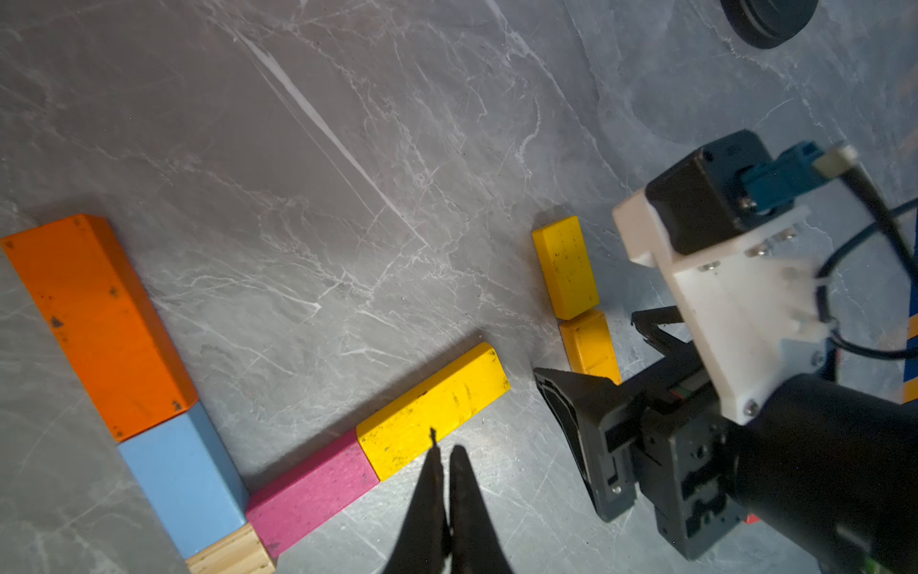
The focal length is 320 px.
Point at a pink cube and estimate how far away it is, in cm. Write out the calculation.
Pixel: (311, 493)
Edges: (295, 467), (329, 517)
Size in pixels = √((329 - 295)² + (517 - 467)²) = 60 px
Physical size ≈ 3.1 cm
Depth = focal length × physical size / size in pixels = 320 × 3.1 / 60 = 16.5 cm
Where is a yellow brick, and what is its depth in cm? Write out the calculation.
Pixel: (451, 397)
Edges: (367, 455), (500, 365)
Size in pixels = √((500 - 367)² + (455 - 365)²) = 161 px
Physical size ≈ 9.0 cm
Depth = focal length × physical size / size in pixels = 320 × 9.0 / 161 = 17.9 cm
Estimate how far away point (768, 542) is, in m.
0.323
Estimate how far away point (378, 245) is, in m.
0.186
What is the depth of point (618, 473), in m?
0.148
